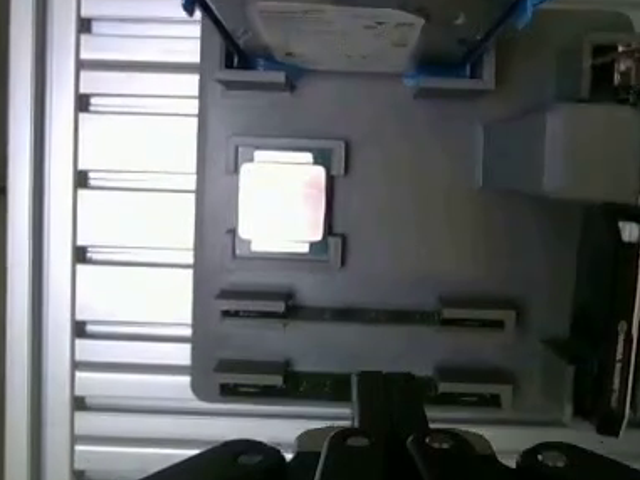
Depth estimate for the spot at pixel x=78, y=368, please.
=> 35.6 cm
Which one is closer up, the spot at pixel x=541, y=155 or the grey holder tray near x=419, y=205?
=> the spot at pixel x=541, y=155
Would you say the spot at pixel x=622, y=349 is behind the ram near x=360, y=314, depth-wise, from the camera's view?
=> no
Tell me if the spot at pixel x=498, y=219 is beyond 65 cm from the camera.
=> no
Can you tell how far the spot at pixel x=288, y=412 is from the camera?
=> 35.3 cm
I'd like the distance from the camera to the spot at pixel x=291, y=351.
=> 34.3 cm
